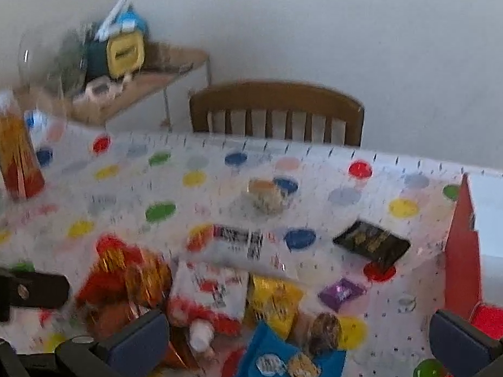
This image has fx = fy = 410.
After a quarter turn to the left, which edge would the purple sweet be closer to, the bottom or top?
top
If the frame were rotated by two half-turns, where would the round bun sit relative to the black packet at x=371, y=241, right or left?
left
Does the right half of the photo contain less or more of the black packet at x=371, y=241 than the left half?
more
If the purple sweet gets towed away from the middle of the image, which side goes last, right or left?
left
